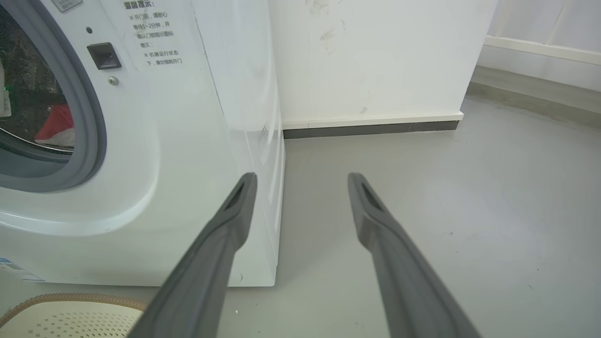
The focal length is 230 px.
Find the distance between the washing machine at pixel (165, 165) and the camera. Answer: 10.2 in from the camera.
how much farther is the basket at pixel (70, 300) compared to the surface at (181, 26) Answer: About 7.3 in further away.
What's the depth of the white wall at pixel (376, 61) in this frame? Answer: It's 29.6 in away.
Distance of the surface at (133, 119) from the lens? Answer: Somewhere near 9.6 in.
